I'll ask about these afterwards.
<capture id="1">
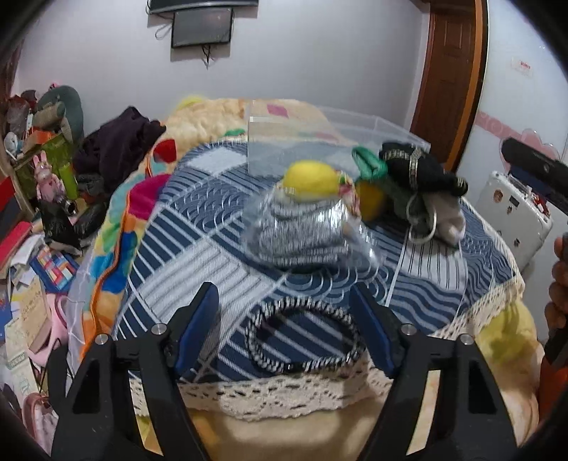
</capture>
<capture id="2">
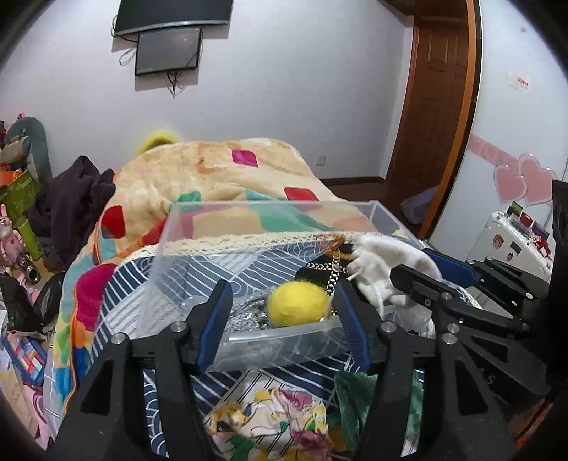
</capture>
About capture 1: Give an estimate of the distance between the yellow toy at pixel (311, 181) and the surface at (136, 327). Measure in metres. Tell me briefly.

They're about 0.169 meters apart.

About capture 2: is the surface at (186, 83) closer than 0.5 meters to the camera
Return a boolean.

false

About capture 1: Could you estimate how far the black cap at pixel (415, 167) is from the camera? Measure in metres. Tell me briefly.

0.156 meters from the camera.

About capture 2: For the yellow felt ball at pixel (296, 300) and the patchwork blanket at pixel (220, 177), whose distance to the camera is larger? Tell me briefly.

The farther one is the patchwork blanket.

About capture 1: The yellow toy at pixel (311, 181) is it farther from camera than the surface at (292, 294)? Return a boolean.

true

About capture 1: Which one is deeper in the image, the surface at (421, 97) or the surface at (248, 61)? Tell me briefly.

Probably the surface at (421, 97).

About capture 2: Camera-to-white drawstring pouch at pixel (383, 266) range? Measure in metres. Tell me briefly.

Roughly 0.158 meters from the viewpoint.

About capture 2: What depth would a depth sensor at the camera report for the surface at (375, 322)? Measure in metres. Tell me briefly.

Approximately 0.081 meters.

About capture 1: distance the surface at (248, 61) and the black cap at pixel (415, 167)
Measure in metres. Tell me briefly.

About 1.579 meters.

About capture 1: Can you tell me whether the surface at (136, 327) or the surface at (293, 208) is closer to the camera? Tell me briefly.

The surface at (136, 327) is the nearer one.

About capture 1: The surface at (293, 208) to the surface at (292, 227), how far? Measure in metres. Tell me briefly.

About 0.016 meters.

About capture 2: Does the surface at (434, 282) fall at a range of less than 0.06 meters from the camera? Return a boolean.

false

